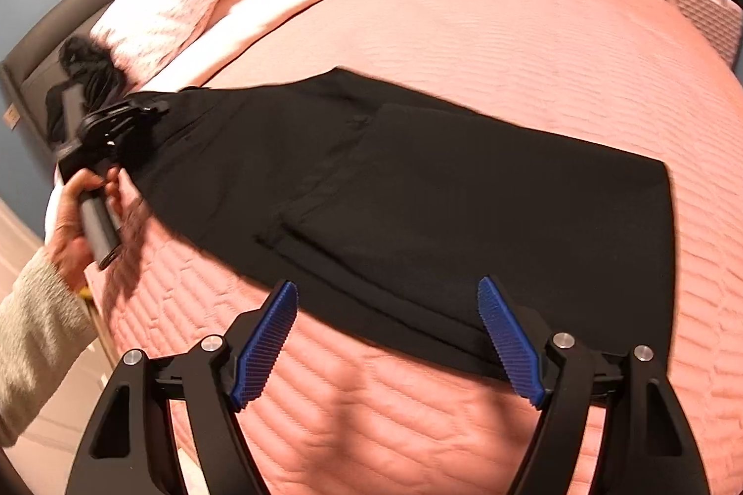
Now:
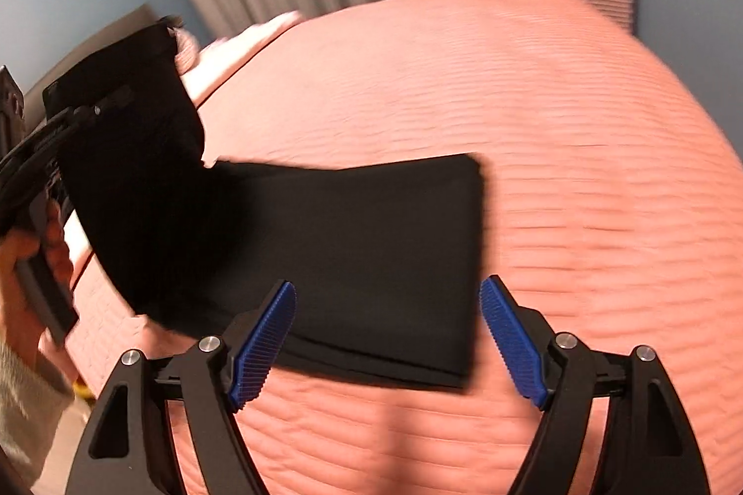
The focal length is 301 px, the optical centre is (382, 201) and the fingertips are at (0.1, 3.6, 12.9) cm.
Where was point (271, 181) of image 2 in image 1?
[420, 114]
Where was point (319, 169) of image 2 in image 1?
[488, 116]
